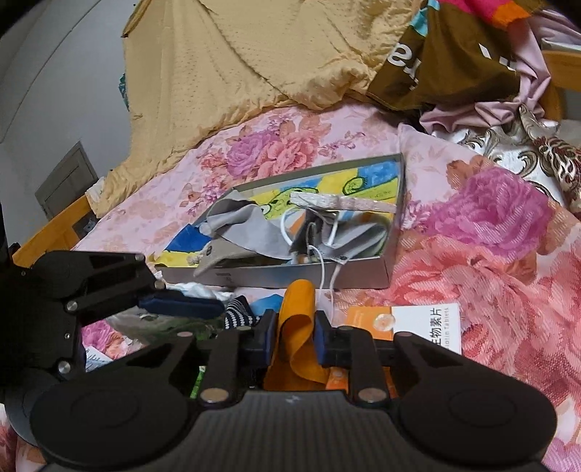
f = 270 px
Depth reading at the point at column 174, row 205?
22.2 in
Can you tell me whether the point at column 248, row 248 or the point at column 470, row 342 is closer to the camera?
the point at column 470, row 342
Is the point at column 259, row 354 more in the foreground than the point at column 108, row 116? Write 1 for yes and 0 for no.
1
Judging from the image, how far is the point at column 174, row 205 from the point at column 259, row 354?
22.0 in
Camera-to-point at column 142, row 213 range?
22.0 in
From where this photo was taken, how far away is the point at column 66, row 248?
22.2 in
